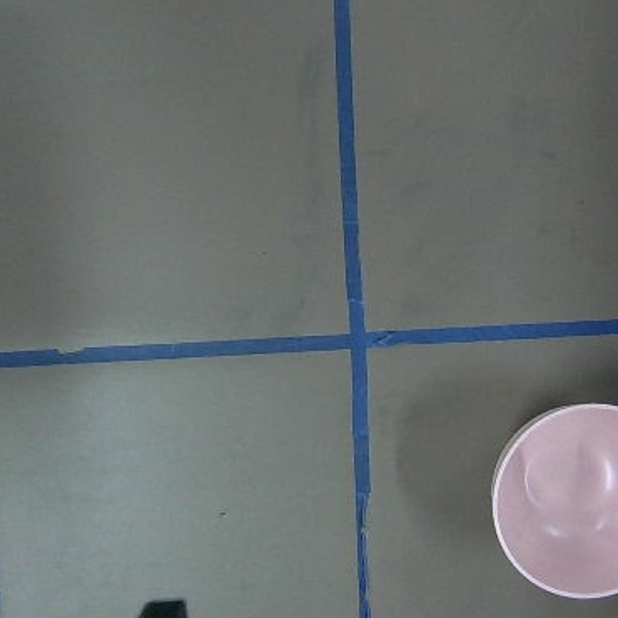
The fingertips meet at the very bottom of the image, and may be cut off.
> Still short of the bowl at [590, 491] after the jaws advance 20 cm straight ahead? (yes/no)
Yes
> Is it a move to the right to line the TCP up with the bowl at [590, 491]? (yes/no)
Yes
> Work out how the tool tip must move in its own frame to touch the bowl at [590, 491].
Right by 13.6 cm, then down by 8.3 cm, then forward by 35.0 cm
